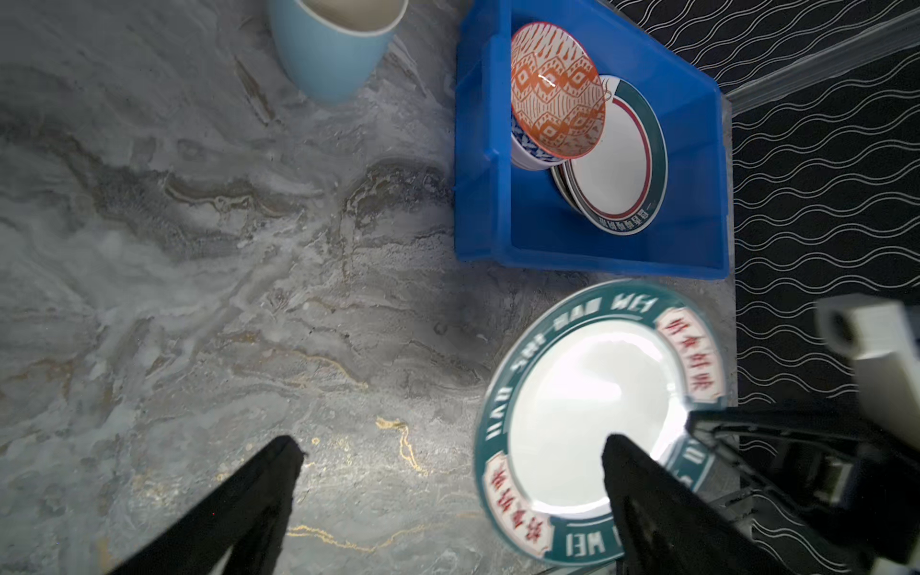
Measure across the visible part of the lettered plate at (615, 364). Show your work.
Actual span ≈ 17.7 cm
Edge pixels: (490, 516), (706, 324)
Apparent span = √((706 - 490)² + (516 - 324)²) = 289 px
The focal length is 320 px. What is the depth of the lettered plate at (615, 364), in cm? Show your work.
Depth = focal length × actual span / apparent span = 320 × 17.7 / 289 = 19.6 cm
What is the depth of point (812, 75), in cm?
60.1
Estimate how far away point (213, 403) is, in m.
0.230
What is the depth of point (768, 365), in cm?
61.2
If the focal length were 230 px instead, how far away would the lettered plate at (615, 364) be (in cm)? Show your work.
Depth = focal length × actual span / apparent span = 230 × 17.7 / 289 = 14.1 cm
